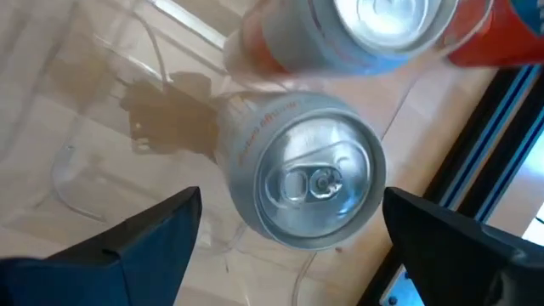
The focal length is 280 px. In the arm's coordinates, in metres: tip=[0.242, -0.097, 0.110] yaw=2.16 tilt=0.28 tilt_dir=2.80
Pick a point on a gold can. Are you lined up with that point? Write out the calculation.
Gold can: at (298, 173)
Going straight down, the gripper lands at: (297, 198)
Offset right in the image ≈ 0.000 m
Offset up in the image ≈ 0.011 m
Image right, in the arm's axes = (cos(yaw), sin(yaw)) = (cos(2.16), sin(2.16)) = (-0.556, 0.831)
Image up, in the arm's axes = (-sin(yaw), cos(yaw)) = (-0.831, -0.556)
Move = offset right · image right + offset up · image up = 0.000 · (-0.556, 0.831) + 0.011 · (-0.831, -0.556) = (-0.009, -0.006) m
Target = tip + move = (0.242, -0.097) + (-0.009, -0.006) = (0.233, -0.103) m
Distance to move = √((-0.009)² + (-0.006)²) = 0.011 m
Lined up (within 0.02 m)? 0.011 < 0.02, so yes
